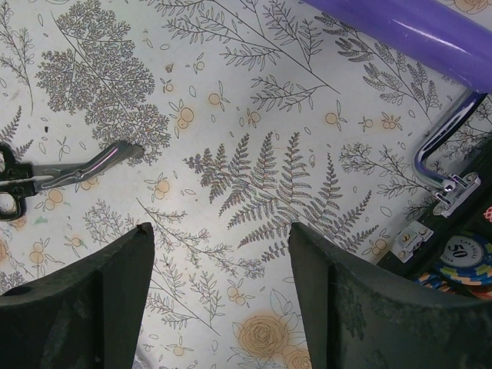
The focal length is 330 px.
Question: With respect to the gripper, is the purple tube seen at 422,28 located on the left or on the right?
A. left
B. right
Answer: B

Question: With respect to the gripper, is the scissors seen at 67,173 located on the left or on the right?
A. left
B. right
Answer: A

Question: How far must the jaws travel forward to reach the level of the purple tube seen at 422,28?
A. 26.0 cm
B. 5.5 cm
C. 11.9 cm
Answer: C

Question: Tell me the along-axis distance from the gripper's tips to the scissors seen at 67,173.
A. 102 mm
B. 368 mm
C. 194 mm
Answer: A

